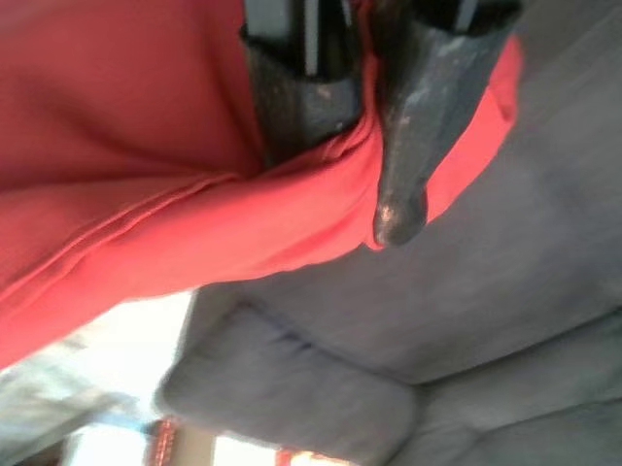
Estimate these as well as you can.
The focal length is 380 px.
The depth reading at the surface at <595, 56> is 16 inches.
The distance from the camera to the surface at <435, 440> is 34 inches.
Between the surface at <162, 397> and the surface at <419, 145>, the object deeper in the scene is the surface at <162, 397>.
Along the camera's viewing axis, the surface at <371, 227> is 3 inches out.
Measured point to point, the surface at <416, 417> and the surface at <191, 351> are 22 inches apart.
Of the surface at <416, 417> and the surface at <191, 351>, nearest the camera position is the surface at <191, 351>.
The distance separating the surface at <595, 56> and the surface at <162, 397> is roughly 31 inches.
